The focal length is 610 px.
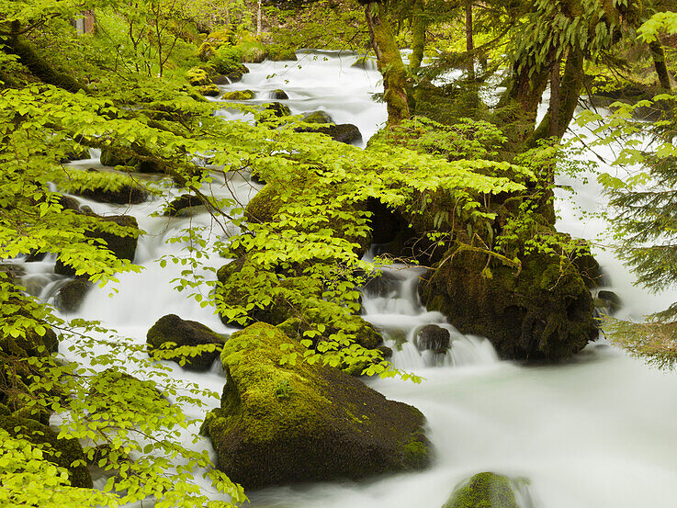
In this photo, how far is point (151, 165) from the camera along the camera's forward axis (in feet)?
44.2

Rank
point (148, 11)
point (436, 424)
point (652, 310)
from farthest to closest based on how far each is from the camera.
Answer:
point (652, 310) → point (436, 424) → point (148, 11)

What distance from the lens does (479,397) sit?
337 inches

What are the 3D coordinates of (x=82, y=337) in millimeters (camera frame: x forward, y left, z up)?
(4799, 2003, -656)

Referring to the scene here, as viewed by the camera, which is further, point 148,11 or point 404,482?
point 404,482

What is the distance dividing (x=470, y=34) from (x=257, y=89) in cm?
1087

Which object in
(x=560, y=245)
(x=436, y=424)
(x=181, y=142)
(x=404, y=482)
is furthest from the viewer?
(x=560, y=245)

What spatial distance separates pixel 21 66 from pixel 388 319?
6797mm

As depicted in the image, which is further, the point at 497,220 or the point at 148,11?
the point at 497,220

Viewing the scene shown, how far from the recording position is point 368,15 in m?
9.41

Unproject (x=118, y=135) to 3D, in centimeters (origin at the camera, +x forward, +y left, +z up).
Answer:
(368, 130, 70)

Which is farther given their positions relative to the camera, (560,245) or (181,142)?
(560,245)

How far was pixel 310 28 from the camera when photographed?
394 inches

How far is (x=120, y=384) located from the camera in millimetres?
4467

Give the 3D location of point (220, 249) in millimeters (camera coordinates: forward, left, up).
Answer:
(4889, 939, 34)

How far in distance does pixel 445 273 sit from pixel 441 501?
500 centimetres

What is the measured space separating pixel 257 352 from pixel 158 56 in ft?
10.7

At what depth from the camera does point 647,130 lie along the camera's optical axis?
7.05m

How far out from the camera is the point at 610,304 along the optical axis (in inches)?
441

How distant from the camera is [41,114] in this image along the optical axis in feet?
11.5

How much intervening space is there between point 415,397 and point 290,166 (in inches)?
207

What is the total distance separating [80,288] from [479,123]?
6924 mm

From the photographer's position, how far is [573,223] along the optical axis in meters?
13.7
